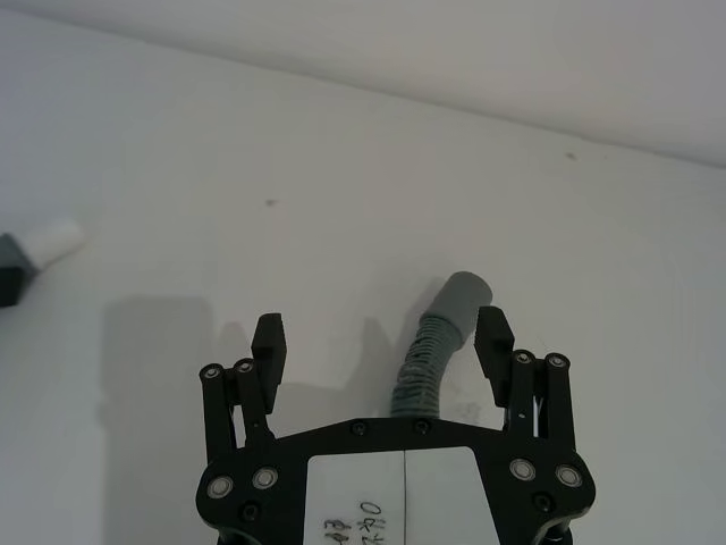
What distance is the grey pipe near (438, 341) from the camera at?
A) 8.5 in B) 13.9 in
A) 8.5 in

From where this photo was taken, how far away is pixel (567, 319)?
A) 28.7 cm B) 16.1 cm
A) 28.7 cm

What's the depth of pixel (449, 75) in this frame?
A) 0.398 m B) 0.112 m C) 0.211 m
A) 0.398 m

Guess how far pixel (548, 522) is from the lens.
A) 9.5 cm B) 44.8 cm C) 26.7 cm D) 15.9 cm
A) 9.5 cm

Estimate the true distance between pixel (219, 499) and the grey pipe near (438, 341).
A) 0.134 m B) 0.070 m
A) 0.134 m

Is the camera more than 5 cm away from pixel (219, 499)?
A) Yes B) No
A) Yes

